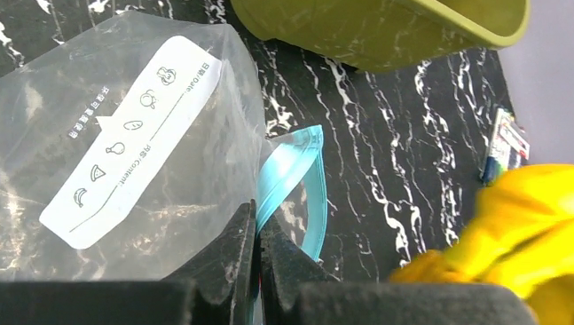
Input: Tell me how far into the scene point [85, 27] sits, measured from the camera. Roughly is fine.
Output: 31 centimetres
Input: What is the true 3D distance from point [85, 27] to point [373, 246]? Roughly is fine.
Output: 38 centimetres
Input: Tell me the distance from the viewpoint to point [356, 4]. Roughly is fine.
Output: 31 centimetres
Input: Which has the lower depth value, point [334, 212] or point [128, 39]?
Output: point [128, 39]
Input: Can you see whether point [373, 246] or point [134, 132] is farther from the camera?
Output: point [373, 246]
